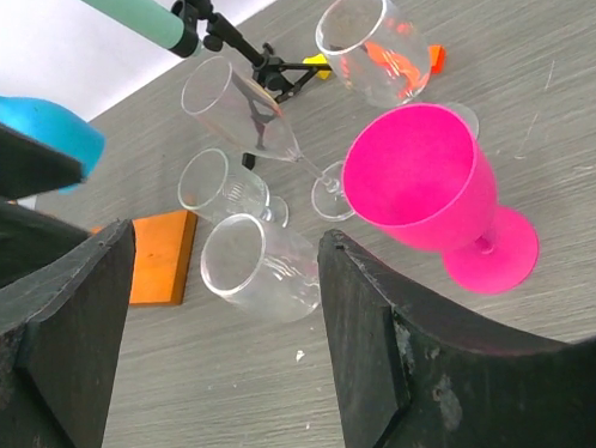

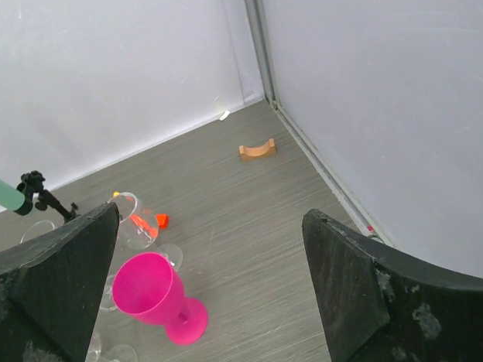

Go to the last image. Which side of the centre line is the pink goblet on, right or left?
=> left
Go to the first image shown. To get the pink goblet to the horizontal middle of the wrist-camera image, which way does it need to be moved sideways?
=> left
